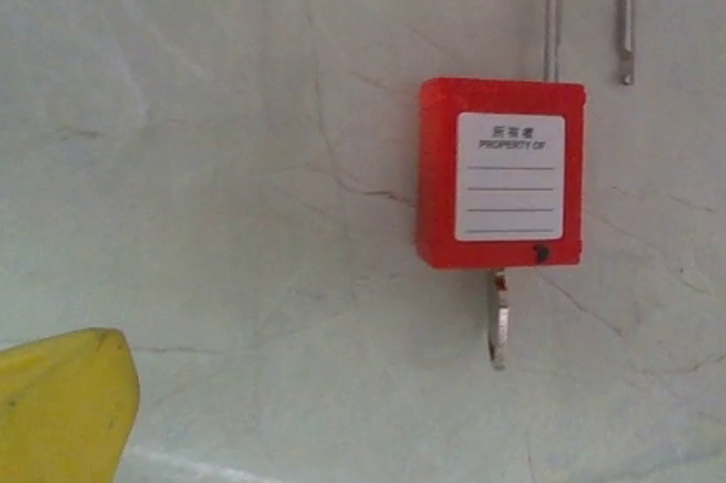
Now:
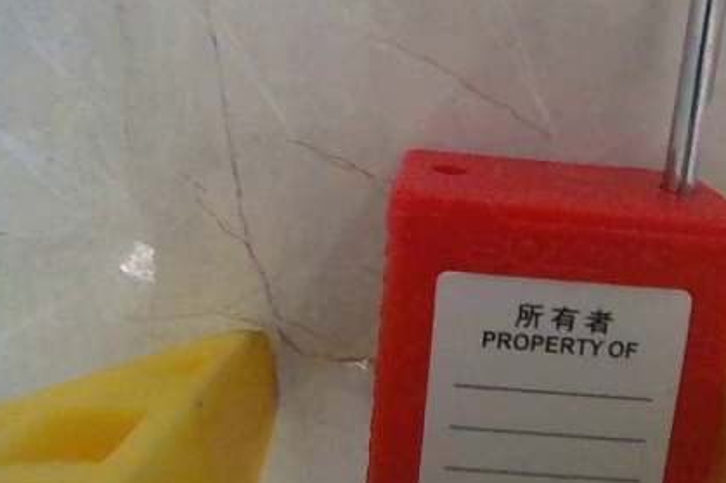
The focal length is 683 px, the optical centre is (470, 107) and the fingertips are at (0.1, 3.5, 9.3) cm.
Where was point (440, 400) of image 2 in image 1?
[463, 176]
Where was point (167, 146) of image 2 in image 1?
[282, 72]
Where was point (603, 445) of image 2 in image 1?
[536, 193]
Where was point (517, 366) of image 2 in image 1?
[495, 156]
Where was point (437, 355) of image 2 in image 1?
[460, 154]
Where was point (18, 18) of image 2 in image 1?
[209, 4]
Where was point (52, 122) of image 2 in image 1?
[221, 59]
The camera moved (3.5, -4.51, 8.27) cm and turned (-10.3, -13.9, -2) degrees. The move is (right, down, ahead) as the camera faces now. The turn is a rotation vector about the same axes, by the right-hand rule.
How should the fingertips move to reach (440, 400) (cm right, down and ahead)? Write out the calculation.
Match in image 1: (463, 176)
Lens distortion: small
With the camera's turn undone = (463, 176) rotated by (10.3, 13.9, 2) degrees = (632, 55)
Parallax in y = 55 - 400 = -345 px
Pixels from centre = 55 - 107 = -52 px
Depth = (focal length · move down - pixels from centre · move ahead) / parallax = (683 · (-4.51) - (-52) · 8.27) / (-345) = (-3080.33 - (-430.04)) / (-345) = -2650.29 / (-345) = 7.7 cm
Right of the camera = (x - centre x) · depth / focal length = (440 - 470) · 7.7 / 683 = -0.3 cm
Down from the camera = (y - centre y) · depth / focal length = (400 - 107) · 7.7 / 683 = 3.3 cm
From the fingertips = (right, down, depth) - fingertips = (-0.3, 3.3, 7.7) - (0.1, 3.5, 9.3) = (-0.4, -0.2, -1.6) cm
If I closed now, would that point be between the fingertips? yes
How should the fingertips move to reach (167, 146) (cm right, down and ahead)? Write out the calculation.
Match in image 1: (282, 72)
Lens distortion: small
With the camera's turn undone = (282, 72) rotated by (10.3, 13.9, 2) degrees = (454, -54)
Parallax in x = 454 - 167 = 287 px
Pixels from centre = 454 - 470 = -16 px
Depth = (focal length · move right - pixels from centre · move ahead) / parallax = (683 · 3.5 - (-16) · 8.27) / 287 = (2390.5 - (-132.32)) / 287 = 2522.82 / 287 = 8.8 cm
Right of the camera = (x - centre x) · depth / focal length = (167 - 470) · 8.8 / 683 = -3.9 cm
Down from the camera = (y - centre y) · depth / focal length = (146 - 107) · 8.8 / 683 = 0.5 cm
From the fingertips = (right, down, depth) - fingertips = (-3.9, 0.5, 8.8) - (0.1, 3.5, 9.3) = (-4.0, -3.0, -0.5) cm
If I closed now, would that point be between the fingertips? no
